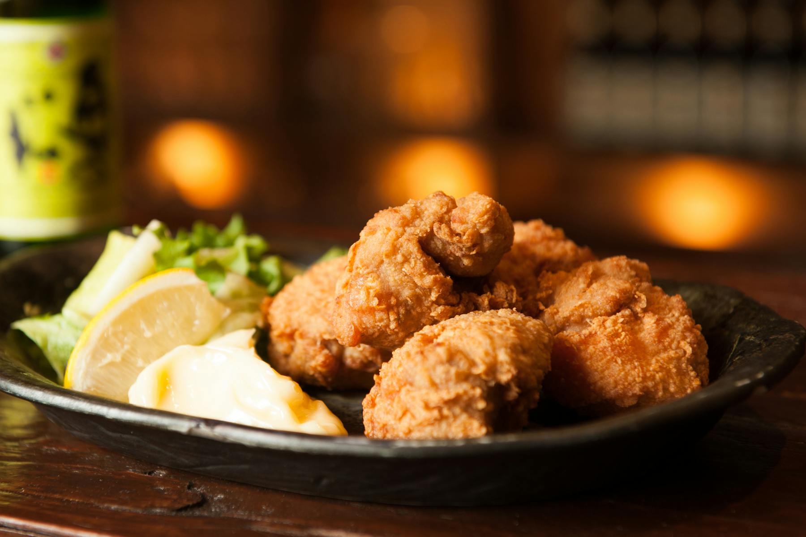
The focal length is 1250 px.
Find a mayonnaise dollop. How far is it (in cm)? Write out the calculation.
Position in the image: (230, 388)
Edge pixels: (143, 369), (340, 421)
Span in the image = sqrt((340 - 143)^2 + (421 - 369)^2) = 204 px
Physical span ≈ 5.7 cm
Depth = focal length * physical span / span in the image = 1250 * 5.7 / 204 = 34.9 cm
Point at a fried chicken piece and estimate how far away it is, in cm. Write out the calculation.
Position in the image: (460, 379)
Edge pixels: (363, 417), (550, 342)
Span in the image = sqrt((550 - 363)^2 + (417 - 342)^2) = 201 px
Physical span ≈ 5.1 cm
Depth = focal length * physical span / span in the image = 1250 * 5.1 / 201 = 31.7 cm
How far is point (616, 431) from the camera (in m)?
0.297
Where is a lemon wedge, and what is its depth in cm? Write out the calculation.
Position in the image: (142, 331)
Edge pixels: (64, 384), (206, 284)
Span in the image = sqrt((206 - 64)^2 + (384 - 284)^2) = 174 px
Physical span ≈ 5.2 cm
Depth = focal length * physical span / span in the image = 1250 * 5.2 / 174 = 37.4 cm
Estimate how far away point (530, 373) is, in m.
0.319
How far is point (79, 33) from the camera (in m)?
0.503
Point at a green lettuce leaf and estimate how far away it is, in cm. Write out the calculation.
Position in the image: (215, 253)
Edge pixels: (162, 247), (283, 282)
Span in the image = sqrt((283 - 162)^2 + (282 - 247)^2) = 126 px
Physical span ≈ 4.4 cm
Depth = focal length * physical span / span in the image = 1250 * 4.4 / 126 = 43.7 cm
